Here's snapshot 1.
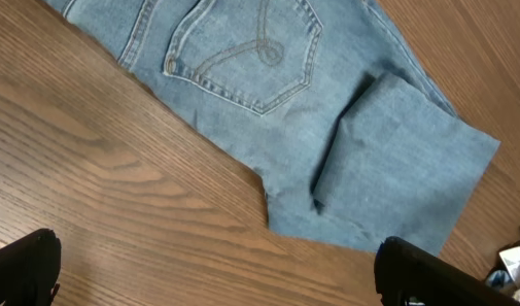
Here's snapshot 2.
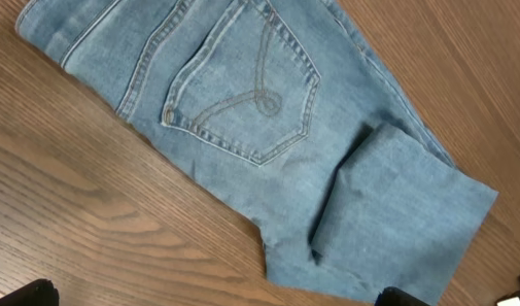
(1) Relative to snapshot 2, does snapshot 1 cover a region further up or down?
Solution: down
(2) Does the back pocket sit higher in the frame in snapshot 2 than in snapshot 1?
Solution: no
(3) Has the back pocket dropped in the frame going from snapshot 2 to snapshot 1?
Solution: no
